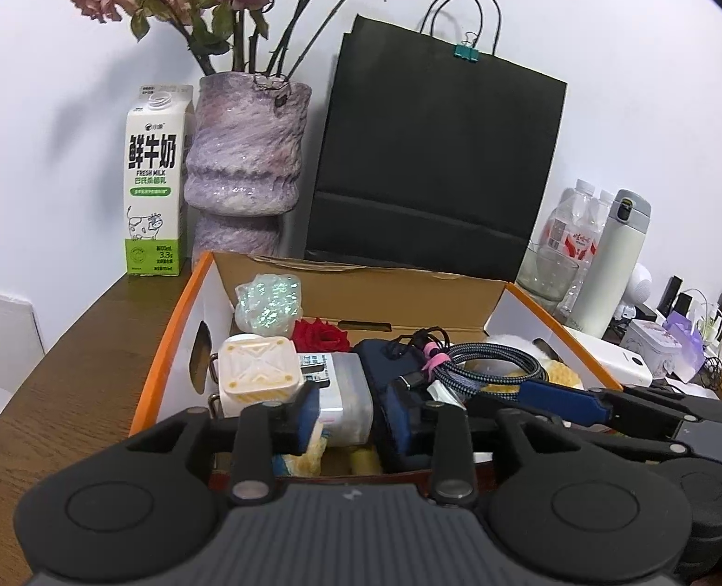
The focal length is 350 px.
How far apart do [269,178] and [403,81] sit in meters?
0.17

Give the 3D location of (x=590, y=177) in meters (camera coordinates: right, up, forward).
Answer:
(0.386, 0.197, 0.465)

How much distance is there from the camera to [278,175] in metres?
0.34

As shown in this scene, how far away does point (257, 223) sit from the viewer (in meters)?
0.36

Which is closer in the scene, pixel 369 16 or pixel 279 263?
pixel 279 263

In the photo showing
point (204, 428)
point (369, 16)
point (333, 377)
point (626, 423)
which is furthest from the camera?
point (369, 16)

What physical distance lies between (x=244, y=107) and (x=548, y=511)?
353 mm

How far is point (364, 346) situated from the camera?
0.875ft

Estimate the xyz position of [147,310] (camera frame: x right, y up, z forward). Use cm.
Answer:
(-22.4, -1.7, 31.4)

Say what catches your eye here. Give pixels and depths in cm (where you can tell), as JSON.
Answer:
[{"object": "clear plastic box", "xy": [348, 401]}, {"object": "brown desk", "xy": [69, 378], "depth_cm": 20.2}, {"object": "cream square case", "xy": [257, 373], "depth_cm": 16.2}]

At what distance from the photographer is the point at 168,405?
0.486ft

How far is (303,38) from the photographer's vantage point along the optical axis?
1.157ft

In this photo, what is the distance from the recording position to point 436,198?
0.36m

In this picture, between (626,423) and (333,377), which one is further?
(333,377)

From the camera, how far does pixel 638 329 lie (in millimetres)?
392

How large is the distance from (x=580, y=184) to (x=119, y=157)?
69.9cm

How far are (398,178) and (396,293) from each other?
0.397 feet

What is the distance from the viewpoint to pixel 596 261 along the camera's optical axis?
1.306 ft
